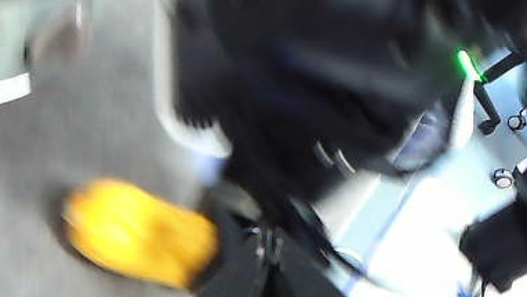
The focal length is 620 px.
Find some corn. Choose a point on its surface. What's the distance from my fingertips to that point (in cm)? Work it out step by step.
Where the fingertips would meet: at (274, 275), depth ≈ 12.3 cm
Corn: at (130, 232), depth ≈ 31.9 cm
Ahead = object depth - fingertip depth = 31.9 - 12.3 = 19.6 cm
Right of the fingertips ≈ -7.2 cm
Down from the fingertips ≈ 2.5 cm
Distance = √(ahead² + right² + down²) = √(19.6² + (-7.2)² + 2.5²) = 21.0 cm
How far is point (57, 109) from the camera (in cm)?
37.9
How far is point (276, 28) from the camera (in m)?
0.195
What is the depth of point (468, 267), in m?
0.566
